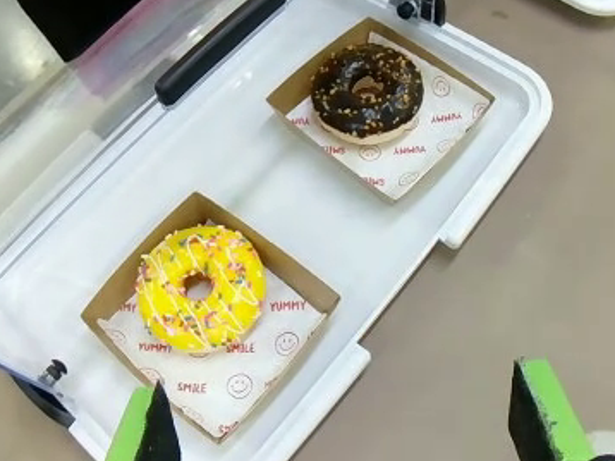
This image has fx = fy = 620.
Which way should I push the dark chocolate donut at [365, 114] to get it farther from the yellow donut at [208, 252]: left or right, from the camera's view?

Right.

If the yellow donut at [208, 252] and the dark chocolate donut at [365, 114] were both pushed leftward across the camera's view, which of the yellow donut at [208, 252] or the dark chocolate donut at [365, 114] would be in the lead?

The yellow donut.

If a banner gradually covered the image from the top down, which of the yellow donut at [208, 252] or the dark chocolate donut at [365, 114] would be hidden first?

The dark chocolate donut.

